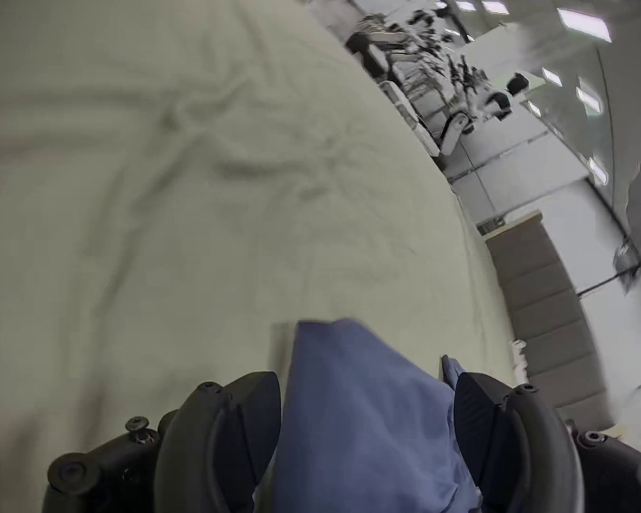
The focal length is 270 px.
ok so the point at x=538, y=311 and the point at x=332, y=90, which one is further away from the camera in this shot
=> the point at x=538, y=311
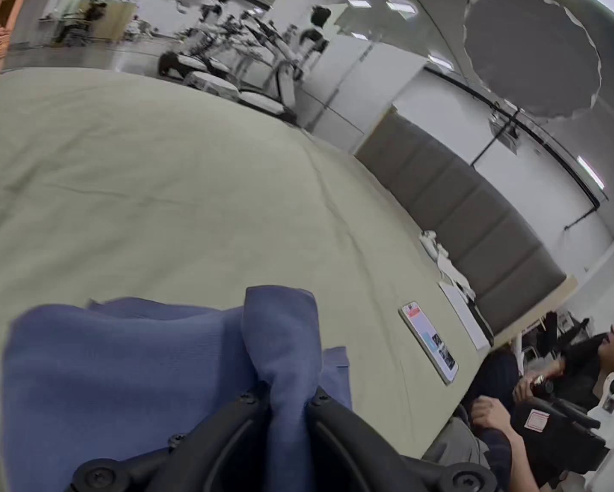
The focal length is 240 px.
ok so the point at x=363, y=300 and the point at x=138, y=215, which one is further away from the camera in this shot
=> the point at x=363, y=300
